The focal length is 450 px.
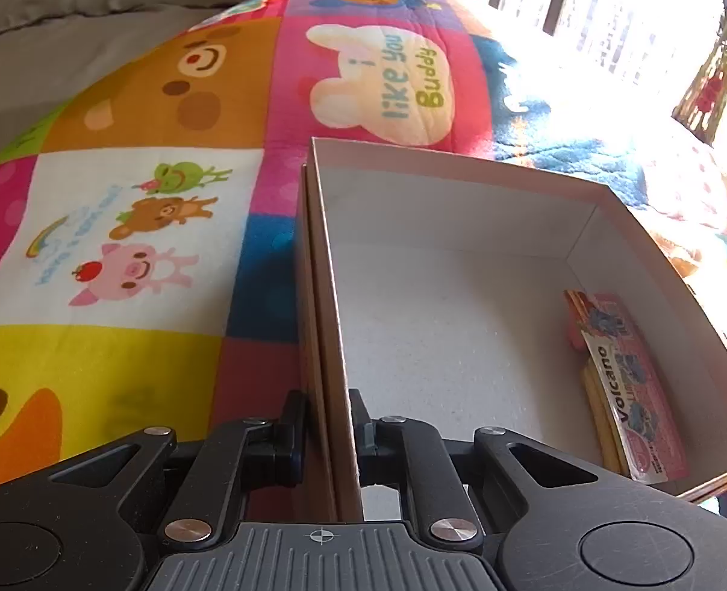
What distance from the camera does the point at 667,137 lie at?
18.14 inches

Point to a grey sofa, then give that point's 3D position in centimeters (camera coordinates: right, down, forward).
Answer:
(17, 44), at (-80.0, -59.9, 70.0)

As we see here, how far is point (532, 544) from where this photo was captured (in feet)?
0.186

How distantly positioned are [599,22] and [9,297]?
10.256ft

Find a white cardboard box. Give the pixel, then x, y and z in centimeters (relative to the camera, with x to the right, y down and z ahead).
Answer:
(445,182), at (4.5, -6.1, 23.9)

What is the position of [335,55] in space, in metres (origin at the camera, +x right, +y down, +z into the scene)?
(-0.022, -0.217, 0.367)

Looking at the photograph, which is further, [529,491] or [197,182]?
[197,182]

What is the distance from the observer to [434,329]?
230 millimetres

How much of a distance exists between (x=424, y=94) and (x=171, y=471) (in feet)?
1.237

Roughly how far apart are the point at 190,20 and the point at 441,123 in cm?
83.0

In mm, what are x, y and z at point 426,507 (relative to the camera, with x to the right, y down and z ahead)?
(11, 35, 68)

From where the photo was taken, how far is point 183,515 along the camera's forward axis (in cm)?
6.1

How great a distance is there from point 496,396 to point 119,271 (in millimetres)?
208

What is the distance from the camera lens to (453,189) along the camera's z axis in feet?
0.799

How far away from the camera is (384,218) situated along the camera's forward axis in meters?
0.251

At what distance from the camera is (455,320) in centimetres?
23.8

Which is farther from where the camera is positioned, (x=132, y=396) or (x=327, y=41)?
(x=327, y=41)

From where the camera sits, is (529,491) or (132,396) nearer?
(529,491)

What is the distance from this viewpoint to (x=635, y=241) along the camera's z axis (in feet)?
0.775
